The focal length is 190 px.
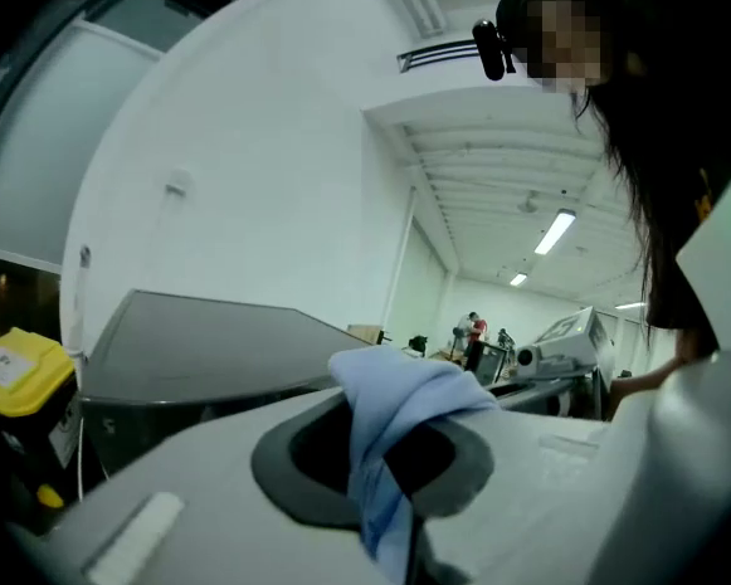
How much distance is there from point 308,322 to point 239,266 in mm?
483

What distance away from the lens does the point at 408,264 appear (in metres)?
2.74

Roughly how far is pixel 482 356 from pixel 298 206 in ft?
9.69

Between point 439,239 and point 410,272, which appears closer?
point 410,272

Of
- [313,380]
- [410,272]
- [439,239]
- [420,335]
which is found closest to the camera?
[313,380]

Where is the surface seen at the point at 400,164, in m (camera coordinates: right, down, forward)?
(0.369, -1.342, 1.751)

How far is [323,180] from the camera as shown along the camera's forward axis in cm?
106.3

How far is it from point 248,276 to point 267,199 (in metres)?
0.39

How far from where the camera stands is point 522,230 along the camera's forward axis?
2.40 meters

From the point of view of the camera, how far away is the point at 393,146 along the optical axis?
1.54 meters

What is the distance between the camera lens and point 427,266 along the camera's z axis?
345.8 centimetres

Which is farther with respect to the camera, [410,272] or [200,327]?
[410,272]

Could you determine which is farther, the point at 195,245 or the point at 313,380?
the point at 195,245

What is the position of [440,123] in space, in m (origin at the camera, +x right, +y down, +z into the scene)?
(0.667, -1.488, 1.288)

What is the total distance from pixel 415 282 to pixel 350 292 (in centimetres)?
187.0

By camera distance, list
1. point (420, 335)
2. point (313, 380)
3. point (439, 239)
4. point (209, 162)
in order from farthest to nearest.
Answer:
point (420, 335) > point (439, 239) > point (209, 162) > point (313, 380)

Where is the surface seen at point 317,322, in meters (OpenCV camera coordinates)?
(-0.169, 0.107, 0.654)

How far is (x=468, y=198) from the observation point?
7.305 feet

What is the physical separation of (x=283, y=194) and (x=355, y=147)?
72.1 cm

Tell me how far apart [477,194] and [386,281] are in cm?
165.2

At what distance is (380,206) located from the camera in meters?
1.62

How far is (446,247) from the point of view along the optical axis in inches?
144.36

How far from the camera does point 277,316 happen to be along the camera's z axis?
1.899 feet
